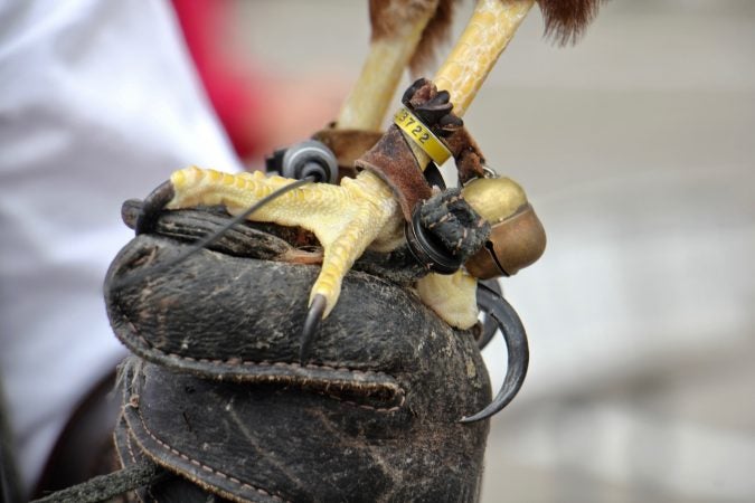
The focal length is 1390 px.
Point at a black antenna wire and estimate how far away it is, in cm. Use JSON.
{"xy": [210, 236], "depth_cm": 29.6}
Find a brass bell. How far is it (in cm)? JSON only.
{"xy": [505, 228], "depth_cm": 33.0}
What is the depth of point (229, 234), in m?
0.30
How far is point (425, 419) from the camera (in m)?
0.32
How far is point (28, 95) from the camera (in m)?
0.41
